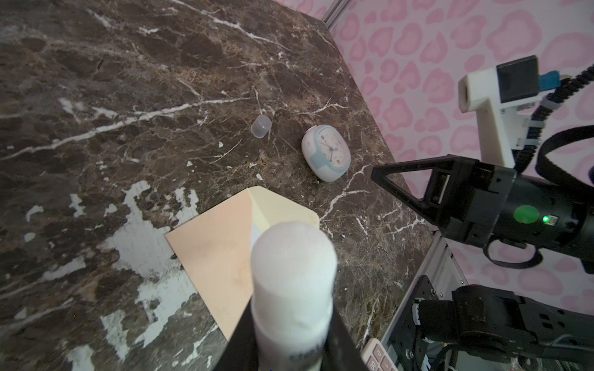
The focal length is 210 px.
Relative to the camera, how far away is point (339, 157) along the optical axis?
1.287ft

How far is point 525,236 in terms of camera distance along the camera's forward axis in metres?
0.18

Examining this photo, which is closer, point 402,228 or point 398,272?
point 398,272

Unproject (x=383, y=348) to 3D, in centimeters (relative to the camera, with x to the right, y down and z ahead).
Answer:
(15.3, 24.6, 33.4)

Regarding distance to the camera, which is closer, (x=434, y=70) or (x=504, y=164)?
(x=504, y=164)

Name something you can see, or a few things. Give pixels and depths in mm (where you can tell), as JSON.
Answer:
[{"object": "white glue stick", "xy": [293, 272]}, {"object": "envelope", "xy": [218, 248], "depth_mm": 237}]

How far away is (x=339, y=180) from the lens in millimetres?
421

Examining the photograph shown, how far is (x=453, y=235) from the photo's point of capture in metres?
0.18

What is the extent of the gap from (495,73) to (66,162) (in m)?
0.39

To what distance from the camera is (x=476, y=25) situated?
48.5cm

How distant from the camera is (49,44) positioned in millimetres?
213

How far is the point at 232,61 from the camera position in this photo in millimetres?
358

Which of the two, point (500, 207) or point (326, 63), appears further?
point (326, 63)

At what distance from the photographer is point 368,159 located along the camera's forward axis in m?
0.52

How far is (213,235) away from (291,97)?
300 millimetres

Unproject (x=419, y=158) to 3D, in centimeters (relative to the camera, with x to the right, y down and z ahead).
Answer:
(39.3, -7.5, 62.6)

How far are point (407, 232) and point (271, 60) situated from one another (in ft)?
1.59

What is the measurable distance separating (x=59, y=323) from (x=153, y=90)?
0.764ft
